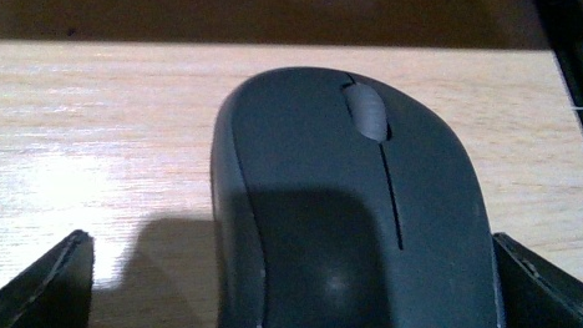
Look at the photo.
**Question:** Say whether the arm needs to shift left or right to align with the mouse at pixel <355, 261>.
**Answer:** Right

